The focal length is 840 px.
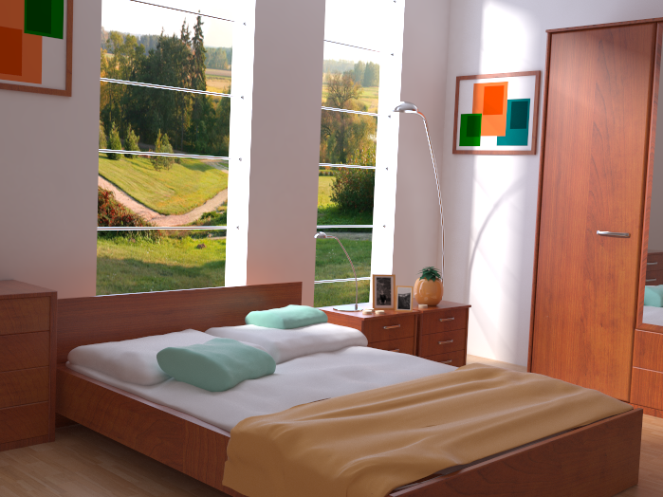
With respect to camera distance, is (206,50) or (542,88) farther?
(206,50)

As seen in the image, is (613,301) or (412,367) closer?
(412,367)

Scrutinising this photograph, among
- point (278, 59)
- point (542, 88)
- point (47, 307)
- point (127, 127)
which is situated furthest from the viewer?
point (127, 127)

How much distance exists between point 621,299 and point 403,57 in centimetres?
209

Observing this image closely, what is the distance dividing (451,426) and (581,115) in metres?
2.34

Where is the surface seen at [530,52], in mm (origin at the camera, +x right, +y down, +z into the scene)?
(1240, -1219, 5194)

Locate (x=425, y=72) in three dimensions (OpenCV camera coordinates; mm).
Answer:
(618, -1157, 5514)

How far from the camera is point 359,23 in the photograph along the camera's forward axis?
720cm

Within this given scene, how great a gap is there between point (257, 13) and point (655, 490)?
3043 mm

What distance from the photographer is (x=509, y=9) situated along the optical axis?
5.29m

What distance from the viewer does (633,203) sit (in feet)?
13.9

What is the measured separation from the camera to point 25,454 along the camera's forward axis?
10.9 feet

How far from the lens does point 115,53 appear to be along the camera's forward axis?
6230mm

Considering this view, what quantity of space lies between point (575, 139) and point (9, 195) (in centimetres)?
284

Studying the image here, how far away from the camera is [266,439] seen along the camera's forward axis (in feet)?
8.45

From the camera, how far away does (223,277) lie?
6.89m

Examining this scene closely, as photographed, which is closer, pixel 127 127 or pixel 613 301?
pixel 613 301

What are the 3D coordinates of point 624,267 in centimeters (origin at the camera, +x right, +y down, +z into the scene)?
(151, 10, 429)

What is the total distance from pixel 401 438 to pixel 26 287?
5.82 ft

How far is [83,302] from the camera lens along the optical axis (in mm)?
3695

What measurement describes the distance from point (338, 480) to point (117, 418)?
3.95ft

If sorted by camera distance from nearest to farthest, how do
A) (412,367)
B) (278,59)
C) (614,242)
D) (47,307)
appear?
1. (47,307)
2. (412,367)
3. (614,242)
4. (278,59)

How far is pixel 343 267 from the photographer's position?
7349 millimetres
